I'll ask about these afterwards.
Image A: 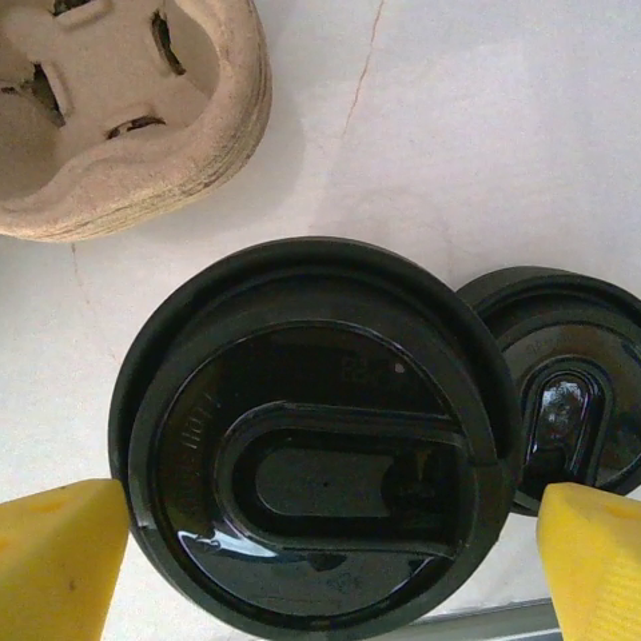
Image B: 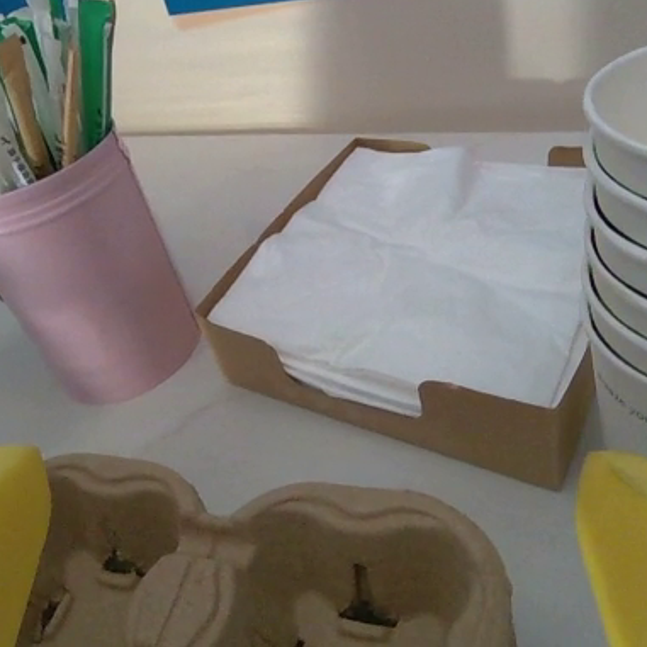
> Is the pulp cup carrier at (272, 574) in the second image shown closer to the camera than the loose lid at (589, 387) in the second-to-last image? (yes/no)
No.
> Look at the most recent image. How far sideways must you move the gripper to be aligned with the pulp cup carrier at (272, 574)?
1.3 centimeters left.
